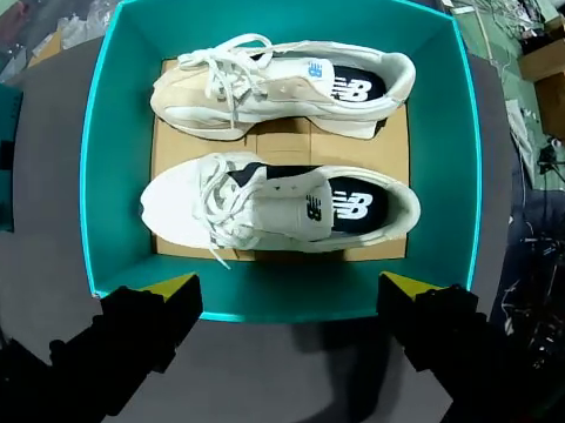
the white shoe near (277, 200) camera depth	21.0 centimeters
camera depth of the beige shoe near (286, 89)	19.1 centimeters
dist pixel (250, 129) to the beige shoe near (286, 89)	11.4 centimeters
